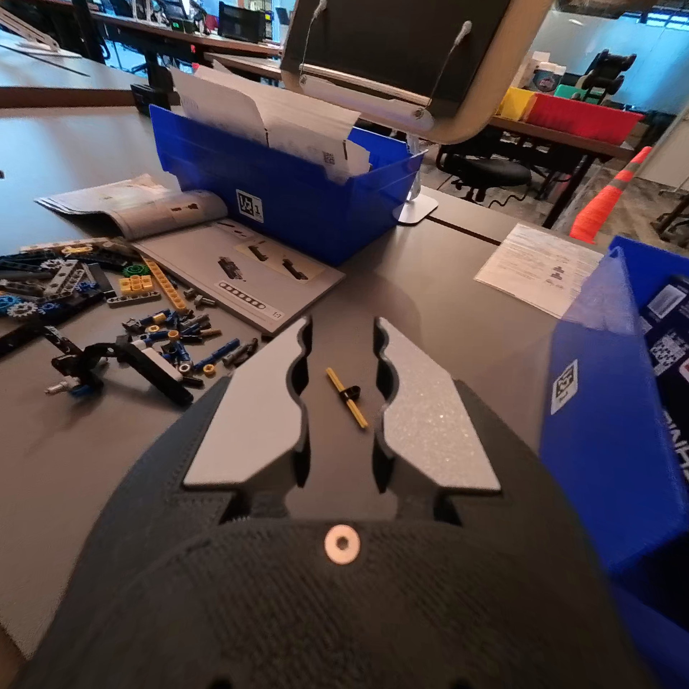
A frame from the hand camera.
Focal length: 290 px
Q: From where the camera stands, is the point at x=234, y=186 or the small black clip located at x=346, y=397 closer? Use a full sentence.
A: Depth-wise, of the point at x=234, y=186 and the small black clip located at x=346, y=397, the nearer is the small black clip located at x=346, y=397.
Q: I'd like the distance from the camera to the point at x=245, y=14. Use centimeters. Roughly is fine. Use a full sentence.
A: From where the picture was taken, the point at x=245, y=14 is about 257 cm away.
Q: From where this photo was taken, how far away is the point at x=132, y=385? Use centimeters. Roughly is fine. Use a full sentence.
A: The estimated depth of the point at x=132, y=385 from the camera is 20 cm.
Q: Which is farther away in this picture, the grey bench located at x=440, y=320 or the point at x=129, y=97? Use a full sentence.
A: When the grey bench located at x=440, y=320 and the point at x=129, y=97 are compared by camera distance, the farther is the point at x=129, y=97.
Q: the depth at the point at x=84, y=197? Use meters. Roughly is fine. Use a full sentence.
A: The point at x=84, y=197 has a depth from the camera of 0.36 m.
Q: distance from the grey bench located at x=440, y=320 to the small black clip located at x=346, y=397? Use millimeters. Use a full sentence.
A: Between the grey bench located at x=440, y=320 and the small black clip located at x=346, y=397, the distance is 150 mm.
